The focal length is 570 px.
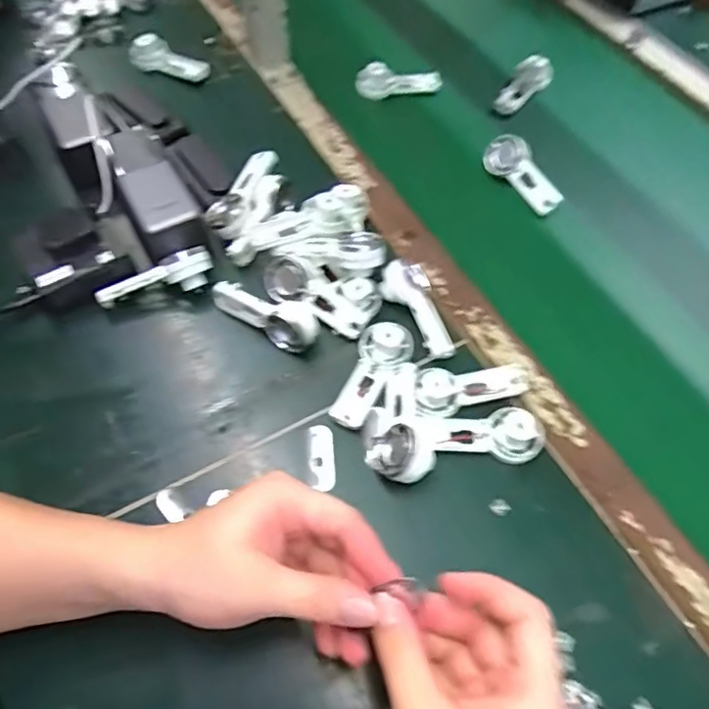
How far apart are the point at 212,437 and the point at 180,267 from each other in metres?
0.145

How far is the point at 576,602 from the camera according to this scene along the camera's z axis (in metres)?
0.383

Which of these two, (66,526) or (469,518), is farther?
(469,518)

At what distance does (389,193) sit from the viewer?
1.883 ft

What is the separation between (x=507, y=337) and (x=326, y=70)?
499mm

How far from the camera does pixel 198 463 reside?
16.59 inches

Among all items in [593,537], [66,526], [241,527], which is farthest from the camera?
[593,537]

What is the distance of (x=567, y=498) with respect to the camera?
1.370 ft

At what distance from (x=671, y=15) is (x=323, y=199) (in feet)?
2.090

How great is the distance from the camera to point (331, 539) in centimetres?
30.6

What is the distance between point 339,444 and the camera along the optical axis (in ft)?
1.434

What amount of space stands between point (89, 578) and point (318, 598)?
12.5 centimetres

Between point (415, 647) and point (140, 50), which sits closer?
point (415, 647)

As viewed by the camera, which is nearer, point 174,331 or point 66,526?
point 66,526

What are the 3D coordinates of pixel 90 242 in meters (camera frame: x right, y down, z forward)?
(-0.218, -0.093, 0.470)

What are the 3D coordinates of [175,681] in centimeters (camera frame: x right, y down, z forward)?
(-11.1, 20.2, 35.2)

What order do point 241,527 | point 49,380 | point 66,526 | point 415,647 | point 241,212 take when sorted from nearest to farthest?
point 415,647, point 241,527, point 66,526, point 49,380, point 241,212

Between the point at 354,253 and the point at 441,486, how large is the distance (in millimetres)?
193

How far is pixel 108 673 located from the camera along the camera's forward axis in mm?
352

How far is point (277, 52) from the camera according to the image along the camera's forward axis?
688mm

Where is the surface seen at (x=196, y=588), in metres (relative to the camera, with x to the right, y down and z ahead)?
(-0.079, 0.116, 0.284)

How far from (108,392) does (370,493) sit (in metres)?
0.219

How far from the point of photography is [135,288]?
0.479 meters
